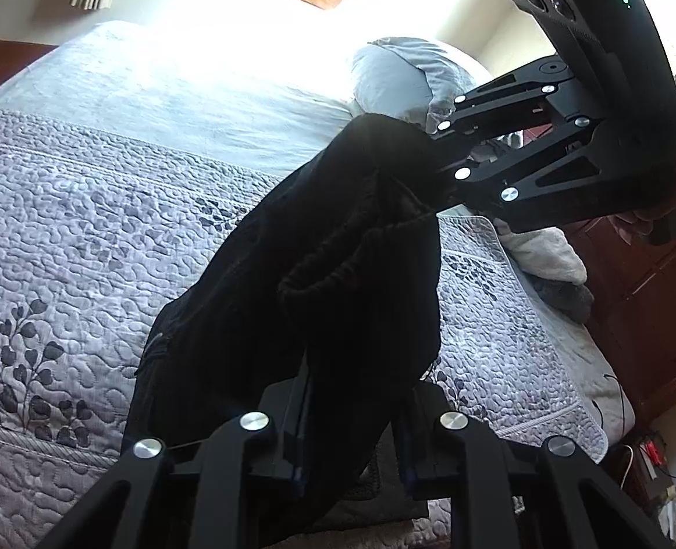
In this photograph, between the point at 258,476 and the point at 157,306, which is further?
the point at 157,306

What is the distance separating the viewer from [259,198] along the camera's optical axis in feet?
2.358

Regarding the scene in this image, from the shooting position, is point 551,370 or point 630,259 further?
point 630,259

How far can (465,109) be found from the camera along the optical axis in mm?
183

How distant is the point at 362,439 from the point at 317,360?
0.027 metres

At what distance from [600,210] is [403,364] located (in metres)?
0.096

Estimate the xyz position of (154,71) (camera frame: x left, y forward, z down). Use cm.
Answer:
(59.6, 89.4, -63.9)

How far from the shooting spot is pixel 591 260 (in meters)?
1.154

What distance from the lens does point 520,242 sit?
41.77 inches

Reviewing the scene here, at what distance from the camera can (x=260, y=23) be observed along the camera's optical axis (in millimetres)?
1624

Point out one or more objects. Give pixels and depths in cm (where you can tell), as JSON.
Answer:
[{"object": "black pants", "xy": [353, 273], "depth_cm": 8.9}, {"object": "wooden nightstand", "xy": [661, 296]}]

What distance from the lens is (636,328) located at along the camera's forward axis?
3.121ft

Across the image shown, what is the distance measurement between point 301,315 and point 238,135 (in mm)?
923

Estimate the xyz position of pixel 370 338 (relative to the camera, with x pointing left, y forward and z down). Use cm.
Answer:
(-0.8, 9.0, 1.6)

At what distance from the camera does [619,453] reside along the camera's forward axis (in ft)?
2.367

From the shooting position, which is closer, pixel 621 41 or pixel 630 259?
pixel 621 41

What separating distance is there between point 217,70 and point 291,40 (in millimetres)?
892

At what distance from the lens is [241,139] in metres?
0.878
